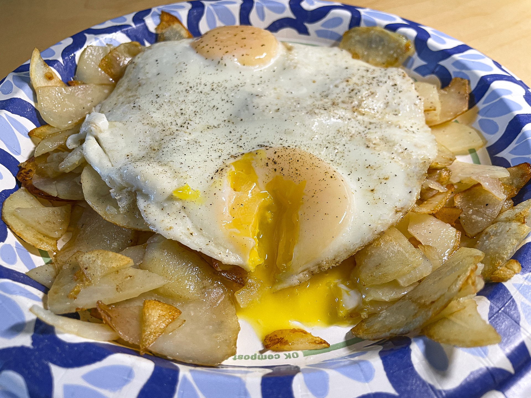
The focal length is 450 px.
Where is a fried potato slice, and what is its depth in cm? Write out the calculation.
Pixel: (421, 299)
Opposite edges: (365, 338), (482, 253)
Span in the image = √((482 − 365)² + (338 − 253)²) = 145 px
Real span ≈ 4.5 cm
Depth = focal length × real span / span in the image = 450 × 4.5 / 145 = 14.0 cm
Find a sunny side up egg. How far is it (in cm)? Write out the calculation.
Pixel: (264, 159)
Opposite edges: (99, 108), (410, 206)
Span in the image = √((410 − 99)² + (206 − 108)²) = 326 px
Real span ≈ 12.2 cm
Depth = focal length × real span / span in the image = 450 × 12.2 / 326 = 16.8 cm
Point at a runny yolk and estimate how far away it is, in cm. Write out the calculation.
Pixel: (276, 250)
Opposite edges: (244, 155), (306, 325)
Span in the image = √((306 − 244)² + (325 − 155)²) = 181 px
Real span ≈ 6.5 cm
Depth = focal length × real span / span in the image = 450 × 6.5 / 181 = 16.2 cm
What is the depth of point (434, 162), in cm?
17.4
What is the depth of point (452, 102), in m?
0.201
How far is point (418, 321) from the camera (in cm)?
13.7
